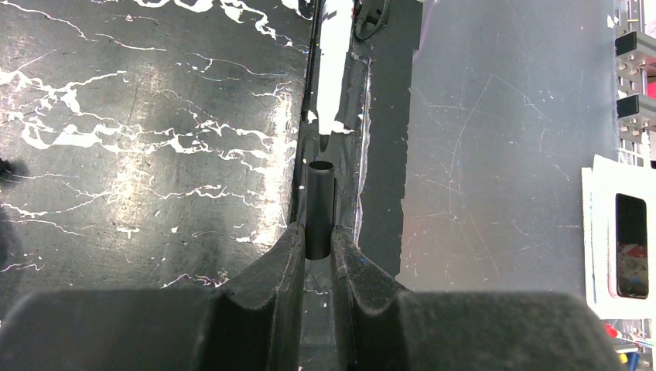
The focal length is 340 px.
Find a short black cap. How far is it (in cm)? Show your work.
Position in the image: (319, 201)
Endpoints: (319, 259), (321, 161)
Apparent size = √((321 − 319)² + (259 − 161)²) = 98 px
Physical size ≈ 4.1 cm
Depth = focal length × physical size / apparent size = 340 × 4.1 / 98 = 14.2 cm
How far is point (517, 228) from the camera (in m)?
0.420
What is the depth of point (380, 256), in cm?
34.6
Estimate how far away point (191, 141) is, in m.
0.293
